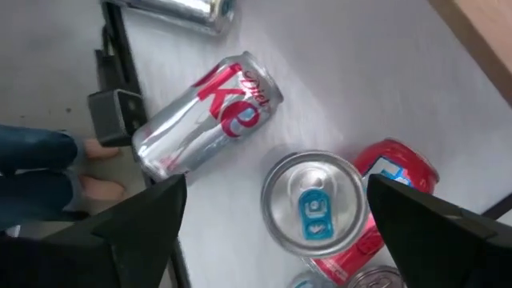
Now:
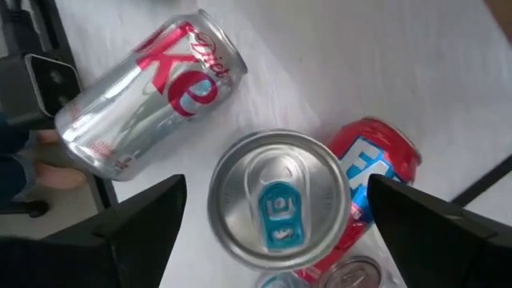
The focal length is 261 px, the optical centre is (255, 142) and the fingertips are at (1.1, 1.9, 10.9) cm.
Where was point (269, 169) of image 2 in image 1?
[306, 180]
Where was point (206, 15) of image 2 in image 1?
[251, 56]
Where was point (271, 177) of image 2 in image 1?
[308, 185]
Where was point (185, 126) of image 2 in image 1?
[230, 144]
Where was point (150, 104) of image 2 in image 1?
[204, 127]
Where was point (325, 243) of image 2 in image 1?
[349, 238]
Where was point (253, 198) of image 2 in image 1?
[294, 200]
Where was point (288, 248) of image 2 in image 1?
[321, 240]
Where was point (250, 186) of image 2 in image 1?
[292, 192]
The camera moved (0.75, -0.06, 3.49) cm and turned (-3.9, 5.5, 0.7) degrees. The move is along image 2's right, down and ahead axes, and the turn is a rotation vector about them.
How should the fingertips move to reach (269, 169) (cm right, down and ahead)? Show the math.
In image 1: (306, 180)
Lens distortion: small, but there's too little parallax to triangulate reliably
Estimated depth ≈ 9.2 cm
Right of the camera = (x − centre x) × depth ÷ focal length = (269 − 255) × 9.2 ÷ 261 = 0.5 cm
Down from the camera = (y − centre y) × depth ÷ focal length = (169 − 142) × 9.2 ÷ 261 = 1.0 cm
From the fingertips = (right, down, depth) − fingertips = (0.5, 1.0, 9.2) − (1.1, 1.9, 10.9) = (-0.6, -0.9, -1.7) cm
Between the fingers? maybe
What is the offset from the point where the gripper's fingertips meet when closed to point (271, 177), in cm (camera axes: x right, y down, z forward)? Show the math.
In image 1: (308, 185)
Lens distortion: small
Without the rotation = (308, 185) rotated by (3.9, -5.5, -0.7) degrees = (282, 166)
Disparity in x = 282 − 271 = 11 px
Pixels from centre = 282 − 255 = 27 px
Depth = (focal length × move right − pixels from centre × move ahead) ÷ disparity = (261 × 0.75 − 27 × 3.49) ÷ 11 = (195.75 − 94.23) ÷ 11 = 101.52 ÷ 11 = 9.2 cm
Right of the camera = (x − centre x) × depth ÷ focal length = (271 − 255) × 9.2 ÷ 261 = 0.6 cm
Down from the camera = (y − centre y) × depth ÷ focal length = (177 − 142) × 9.2 ÷ 261 = 1.2 cm
From the fingertips = (right, down, depth) − fingertips = (0.6, 1.2, 9.2) − (1.1, 1.9, 10.9) = (-0.5, -0.7, -1.7) cm
Between the fingers? maybe
